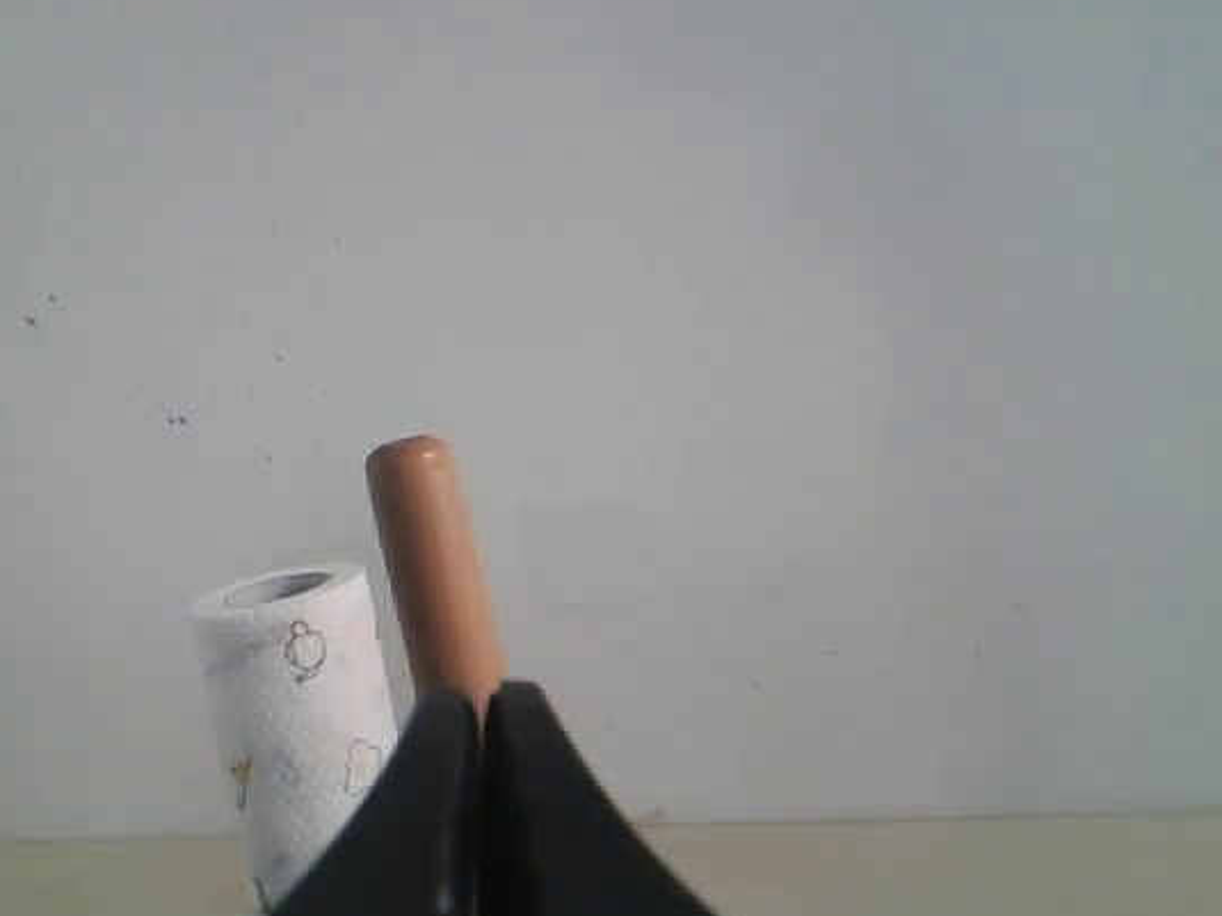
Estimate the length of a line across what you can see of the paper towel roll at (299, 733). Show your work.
Actual size ≈ 8.0 cm
Edges: (220, 749), (390, 716)
Apparent size = √((390 − 220)² + (749 − 716)²) = 173 px
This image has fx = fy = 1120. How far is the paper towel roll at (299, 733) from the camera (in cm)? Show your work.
Distance = focal length × actual size ÷ apparent size = 1120 × 8.0 ÷ 173 = 51.8 cm
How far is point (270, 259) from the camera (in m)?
0.744
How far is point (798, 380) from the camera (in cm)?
66.3
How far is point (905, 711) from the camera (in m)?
0.684
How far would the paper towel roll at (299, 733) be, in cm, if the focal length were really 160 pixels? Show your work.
Distance = focal length × actual size ÷ apparent size = 160 × 8.0 ÷ 173 = 7.4 cm
